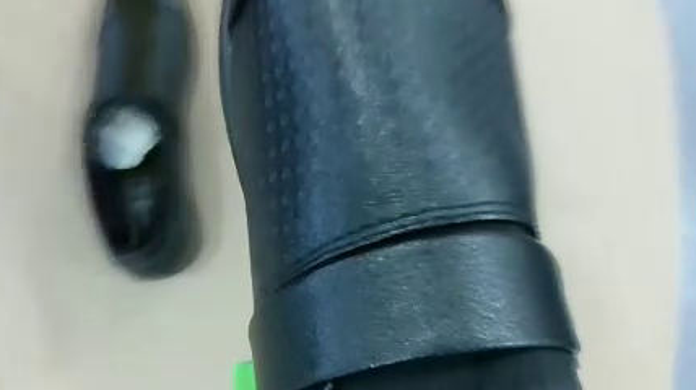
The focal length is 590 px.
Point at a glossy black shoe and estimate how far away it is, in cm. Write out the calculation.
Position in the image: (137, 156)
Endpoints: (89, 114), (186, 111)
Apparent size = √((186 − 89)² + (114 − 111)²) = 97 px
True size ≈ 6.8 cm
Depth = focal length × true size / apparent size = 590 × 6.8 / 97 = 41.4 cm
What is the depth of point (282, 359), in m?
0.104
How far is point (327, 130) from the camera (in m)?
0.106
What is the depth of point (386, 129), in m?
0.103
